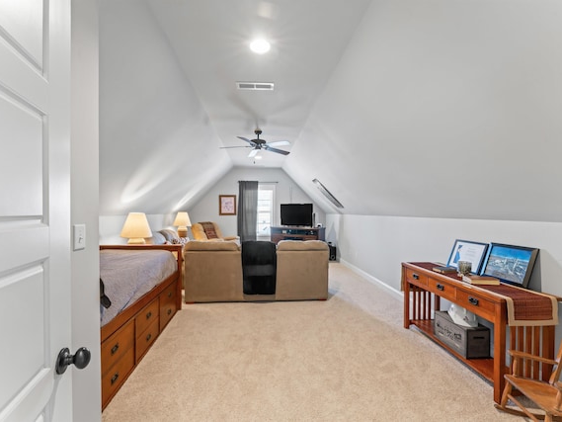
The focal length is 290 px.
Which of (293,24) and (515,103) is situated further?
(293,24)

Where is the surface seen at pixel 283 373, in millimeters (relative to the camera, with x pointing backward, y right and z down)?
(-2234, 20, 1255)

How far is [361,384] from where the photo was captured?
2.10 m

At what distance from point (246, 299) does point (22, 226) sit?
354 centimetres

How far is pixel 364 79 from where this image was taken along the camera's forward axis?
8.34 feet

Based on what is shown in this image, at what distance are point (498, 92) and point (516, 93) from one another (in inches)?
3.7

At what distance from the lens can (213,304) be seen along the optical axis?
3832 millimetres

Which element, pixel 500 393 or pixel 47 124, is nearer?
pixel 47 124

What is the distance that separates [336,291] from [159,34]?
3.96m

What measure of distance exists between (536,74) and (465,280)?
4.98 feet

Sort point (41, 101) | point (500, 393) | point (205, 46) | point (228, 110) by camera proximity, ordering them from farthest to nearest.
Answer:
point (228, 110)
point (205, 46)
point (500, 393)
point (41, 101)

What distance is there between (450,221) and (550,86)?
1.89 metres

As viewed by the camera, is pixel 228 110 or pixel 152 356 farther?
pixel 228 110

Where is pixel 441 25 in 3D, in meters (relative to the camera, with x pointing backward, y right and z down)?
(-1.68, 0.91, -1.06)

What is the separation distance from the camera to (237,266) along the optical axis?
3896 millimetres

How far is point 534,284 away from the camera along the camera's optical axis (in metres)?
2.17

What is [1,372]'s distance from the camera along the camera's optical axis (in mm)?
548

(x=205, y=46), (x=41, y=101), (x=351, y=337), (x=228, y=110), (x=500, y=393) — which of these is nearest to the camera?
(x=41, y=101)

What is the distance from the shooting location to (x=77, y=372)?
4.24 feet

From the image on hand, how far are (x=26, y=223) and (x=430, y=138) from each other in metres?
2.59

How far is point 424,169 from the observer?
2759mm

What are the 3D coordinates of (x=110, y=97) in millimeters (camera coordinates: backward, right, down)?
(-2353, -1422, -943)

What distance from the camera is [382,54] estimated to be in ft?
7.19
